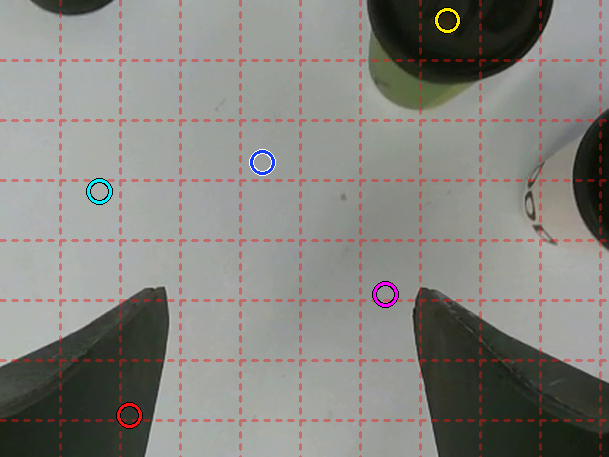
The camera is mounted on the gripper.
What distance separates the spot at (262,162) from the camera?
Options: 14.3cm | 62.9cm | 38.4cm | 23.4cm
38.4cm
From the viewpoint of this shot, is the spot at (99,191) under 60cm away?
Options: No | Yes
Yes
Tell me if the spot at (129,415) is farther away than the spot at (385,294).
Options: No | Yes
No
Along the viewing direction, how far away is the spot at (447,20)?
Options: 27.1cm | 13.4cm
27.1cm
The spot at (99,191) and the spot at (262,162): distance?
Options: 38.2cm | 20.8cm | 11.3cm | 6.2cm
11.3cm
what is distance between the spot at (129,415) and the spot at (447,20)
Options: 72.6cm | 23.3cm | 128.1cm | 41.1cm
23.3cm
